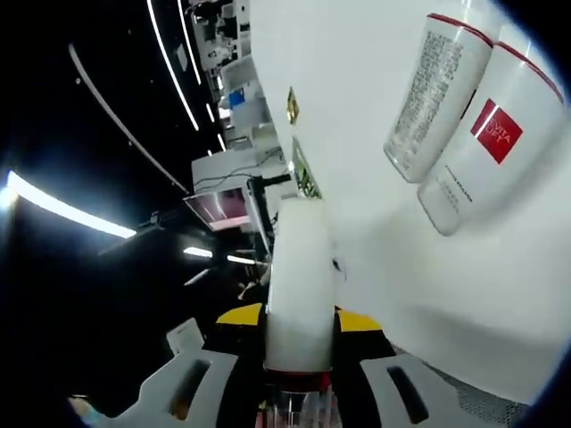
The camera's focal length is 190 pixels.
(1) How wide is the white tube near (300, 300) where the fingers would close on it?
Options: 20 millimetres | 35 millimetres | 61 millimetres
Solution: 35 millimetres
(2) Depth reading at the white tube near (300, 300)?
Options: 94 millimetres | 20 millimetres | 9 millimetres | 44 millimetres
Solution: 94 millimetres
